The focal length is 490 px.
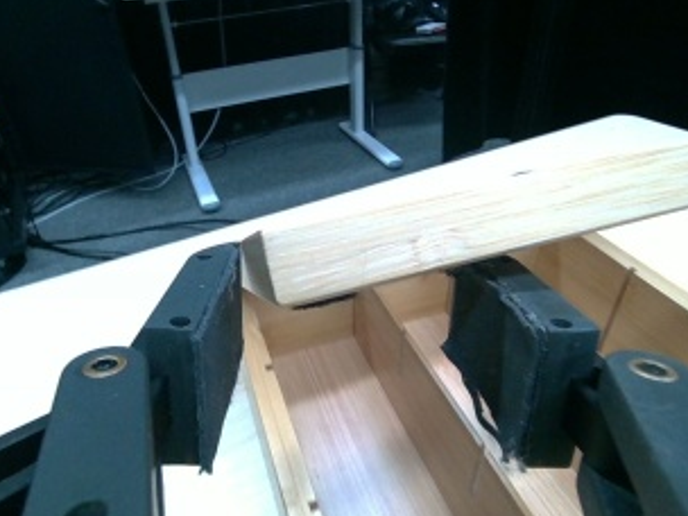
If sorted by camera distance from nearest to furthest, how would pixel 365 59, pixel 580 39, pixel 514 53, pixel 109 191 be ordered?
pixel 580 39
pixel 514 53
pixel 109 191
pixel 365 59

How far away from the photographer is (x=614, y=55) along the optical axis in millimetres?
1423

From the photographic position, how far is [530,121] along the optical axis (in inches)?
65.76

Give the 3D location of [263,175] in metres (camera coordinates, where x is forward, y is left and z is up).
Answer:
(1.921, 0.321, 0.325)

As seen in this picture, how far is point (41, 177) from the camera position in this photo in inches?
74.66

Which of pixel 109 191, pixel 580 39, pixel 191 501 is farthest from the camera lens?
pixel 109 191

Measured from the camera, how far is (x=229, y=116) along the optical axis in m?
2.123

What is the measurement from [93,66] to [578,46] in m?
1.508

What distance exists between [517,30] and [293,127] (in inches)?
41.98

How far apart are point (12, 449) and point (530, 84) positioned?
1794 mm

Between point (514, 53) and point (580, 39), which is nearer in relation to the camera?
point (580, 39)

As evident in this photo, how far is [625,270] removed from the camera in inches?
11.13

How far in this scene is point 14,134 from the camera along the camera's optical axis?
1.709 metres

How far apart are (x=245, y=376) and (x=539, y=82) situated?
1.567m

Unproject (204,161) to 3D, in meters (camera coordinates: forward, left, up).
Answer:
(2.036, 0.591, 0.406)

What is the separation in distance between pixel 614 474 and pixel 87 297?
409 mm

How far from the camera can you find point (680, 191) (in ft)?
0.313

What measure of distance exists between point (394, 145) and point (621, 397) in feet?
6.992

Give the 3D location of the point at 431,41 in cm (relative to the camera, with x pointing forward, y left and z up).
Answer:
(208.4, -35.9, 90.5)

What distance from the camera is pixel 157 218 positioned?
1.661 metres

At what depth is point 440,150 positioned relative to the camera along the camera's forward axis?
2.073 meters

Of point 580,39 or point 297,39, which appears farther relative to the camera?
point 297,39

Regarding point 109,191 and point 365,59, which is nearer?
point 109,191
